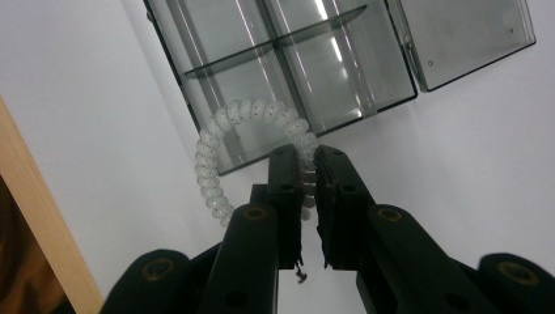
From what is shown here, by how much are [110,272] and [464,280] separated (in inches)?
8.69

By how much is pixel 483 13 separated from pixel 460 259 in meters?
0.189

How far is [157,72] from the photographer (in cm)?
18.9

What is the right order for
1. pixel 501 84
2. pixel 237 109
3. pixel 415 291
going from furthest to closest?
pixel 501 84 > pixel 237 109 > pixel 415 291

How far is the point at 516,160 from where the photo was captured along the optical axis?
22.3 centimetres

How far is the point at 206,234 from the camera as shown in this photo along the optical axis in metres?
0.204

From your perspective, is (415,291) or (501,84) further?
(501,84)

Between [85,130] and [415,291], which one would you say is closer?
[415,291]

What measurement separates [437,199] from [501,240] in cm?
6.8

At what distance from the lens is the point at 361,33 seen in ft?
0.623

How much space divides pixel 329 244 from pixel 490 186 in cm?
21.0

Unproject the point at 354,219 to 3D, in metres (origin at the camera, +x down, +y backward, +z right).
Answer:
(0.017, -0.076, 0.021)

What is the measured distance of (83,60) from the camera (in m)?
0.184

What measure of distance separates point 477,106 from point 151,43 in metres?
0.239

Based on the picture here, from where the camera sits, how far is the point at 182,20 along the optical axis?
0.186 meters

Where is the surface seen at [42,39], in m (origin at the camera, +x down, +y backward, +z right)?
(-0.074, -0.180, -0.150)

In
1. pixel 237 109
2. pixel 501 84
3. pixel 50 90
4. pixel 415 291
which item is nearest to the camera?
pixel 415 291

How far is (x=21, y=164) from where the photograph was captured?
0.204 metres

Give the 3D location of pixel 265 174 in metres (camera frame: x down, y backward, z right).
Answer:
(0.013, -0.203, -0.009)

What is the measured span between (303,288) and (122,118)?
17.9cm

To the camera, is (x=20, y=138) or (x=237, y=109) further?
(x=20, y=138)

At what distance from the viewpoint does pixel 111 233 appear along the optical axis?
7.77 inches

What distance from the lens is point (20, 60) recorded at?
0.591 feet
